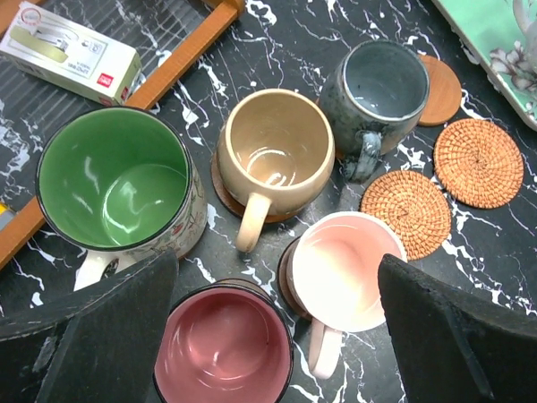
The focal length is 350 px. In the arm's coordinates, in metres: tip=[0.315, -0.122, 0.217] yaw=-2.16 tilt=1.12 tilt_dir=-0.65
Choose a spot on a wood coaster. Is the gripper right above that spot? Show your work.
Wood coaster: pixel (444, 98)
Going straight down, the gripper lands at: (253, 287)
Error right in the picture ≈ 0.214 m
Error up in the picture ≈ 0.215 m
Picture right, in the arm's axes = (cos(yaw), sin(yaw)) = (cos(-2.16), sin(-2.16)) = (-0.556, -0.831)
Picture up, in the arm's axes = (-sin(yaw), cos(yaw)) = (0.831, -0.556)
Move = error right × picture right + error up × picture up = 0.214 × (-0.556, -0.831) + 0.215 × (0.831, -0.556) = (0.060, -0.297) m
Goal = tip + move = (0.315, -0.122) + (0.060, -0.297) = (0.375, -0.419) m
Length of the move = √(0.060² + (-0.297)²) = 0.303 m
Lined up (within 0.02 m)? 0.303 ≥ 0.02, so no
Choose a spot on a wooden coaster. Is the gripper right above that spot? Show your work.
Wooden coaster: pixel (478, 163)
Going straight down, the gripper lands at: (253, 287)
Error right in the picture ≈ 0.248 m
Error up in the picture ≈ 0.139 m
Picture right, in the arm's axes = (cos(yaw), sin(yaw)) = (cos(-2.16), sin(-2.16)) = (-0.556, -0.831)
Picture up, in the arm's axes = (-sin(yaw), cos(yaw)) = (0.831, -0.556)
Move = error right × picture right + error up × picture up = 0.248 × (-0.556, -0.831) + 0.139 × (0.831, -0.556) = (-0.022, -0.283) m
Goal = tip + move = (0.315, -0.122) + (-0.022, -0.283) = (0.293, -0.405) m
Length of the move = √((-0.022)² + (-0.283)²) = 0.284 m
Lined up (within 0.02 m)? 0.284 ≥ 0.02, so no
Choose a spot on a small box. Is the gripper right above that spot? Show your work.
Small box: pixel (46, 45)
Going straight down, the gripper lands at: (253, 287)
Error right in the picture ≈ -0.203 m
Error up in the picture ≈ 0.218 m
Picture right, in the arm's axes = (cos(yaw), sin(yaw)) = (cos(-2.16), sin(-2.16)) = (-0.556, -0.831)
Picture up, in the arm's axes = (-sin(yaw), cos(yaw)) = (0.831, -0.556)
Move = error right × picture right + error up × picture up = -0.203 × (-0.556, -0.831) + 0.218 × (0.831, -0.556) = (0.294, 0.047) m
Goal = tip + move = (0.315, -0.122) + (0.294, 0.047) = (0.609, -0.075) m
Length of the move = √(0.294² + 0.047²) = 0.298 m
Lined up (within 0.02 m)? 0.298 ≥ 0.02, so no
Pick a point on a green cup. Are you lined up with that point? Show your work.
Green cup: pixel (120, 192)
Going straight down, the gripper lands at: (253, 287)
Error right in the picture ≈ -0.128 m
Error up in the picture ≈ 0.084 m
Picture right, in the arm's axes = (cos(yaw), sin(yaw)) = (cos(-2.16), sin(-2.16)) = (-0.556, -0.831)
Picture up, in the arm's axes = (-sin(yaw), cos(yaw)) = (0.831, -0.556)
Move = error right × picture right + error up × picture up = -0.128 × (-0.556, -0.831) + 0.084 × (0.831, -0.556) = (0.141, 0.060) m
Goal = tip + move = (0.315, -0.122) + (0.141, 0.060) = (0.456, -0.062) m
Length of the move = √(0.141² + 0.060²) = 0.153 m
Lined up (within 0.02 m)? 0.153 ≥ 0.02, so no
